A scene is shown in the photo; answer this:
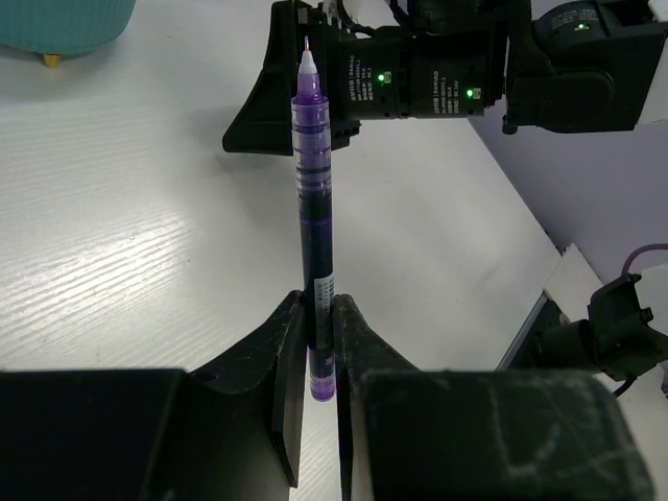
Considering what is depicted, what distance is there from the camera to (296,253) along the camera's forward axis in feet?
1.16

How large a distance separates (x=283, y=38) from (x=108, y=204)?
163mm

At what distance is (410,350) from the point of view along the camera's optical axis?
382mm

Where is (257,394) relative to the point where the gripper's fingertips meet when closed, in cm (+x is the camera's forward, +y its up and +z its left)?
(-8.7, -0.5, 0.6)

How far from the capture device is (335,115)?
0.29 meters

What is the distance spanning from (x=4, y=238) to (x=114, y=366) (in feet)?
0.32

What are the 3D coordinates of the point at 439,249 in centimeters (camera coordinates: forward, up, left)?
(47.9, 0.8, -12.1)

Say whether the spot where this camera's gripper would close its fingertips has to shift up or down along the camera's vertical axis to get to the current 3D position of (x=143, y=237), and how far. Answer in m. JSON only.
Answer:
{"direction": "up", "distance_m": 0.029}

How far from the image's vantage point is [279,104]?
0.995 ft

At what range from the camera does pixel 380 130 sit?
51.4 centimetres

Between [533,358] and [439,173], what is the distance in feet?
0.86

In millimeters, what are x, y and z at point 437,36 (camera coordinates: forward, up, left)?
(257, 140, -64)

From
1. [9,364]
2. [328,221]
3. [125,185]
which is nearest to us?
[328,221]

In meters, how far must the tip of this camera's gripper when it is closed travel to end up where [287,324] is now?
0.04

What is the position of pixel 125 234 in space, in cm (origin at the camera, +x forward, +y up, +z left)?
(27.5, 1.5, 14.3)

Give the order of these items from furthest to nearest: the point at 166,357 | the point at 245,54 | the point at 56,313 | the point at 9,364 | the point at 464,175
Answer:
1. the point at 464,175
2. the point at 245,54
3. the point at 166,357
4. the point at 56,313
5. the point at 9,364

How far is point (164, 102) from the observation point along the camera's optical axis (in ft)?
1.11

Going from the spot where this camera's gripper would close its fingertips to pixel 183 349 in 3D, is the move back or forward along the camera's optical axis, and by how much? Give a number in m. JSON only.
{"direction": "forward", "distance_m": 0.115}

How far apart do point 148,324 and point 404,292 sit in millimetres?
242

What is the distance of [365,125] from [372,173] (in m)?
0.07

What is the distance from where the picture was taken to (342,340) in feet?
0.32

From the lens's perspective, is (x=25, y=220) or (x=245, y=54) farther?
(x=245, y=54)

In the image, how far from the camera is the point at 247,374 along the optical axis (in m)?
0.08

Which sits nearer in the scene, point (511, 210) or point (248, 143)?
point (248, 143)

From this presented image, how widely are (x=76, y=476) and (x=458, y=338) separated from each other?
43.4 centimetres

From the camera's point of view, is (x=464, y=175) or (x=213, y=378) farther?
(x=464, y=175)

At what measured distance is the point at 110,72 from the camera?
32.1 centimetres
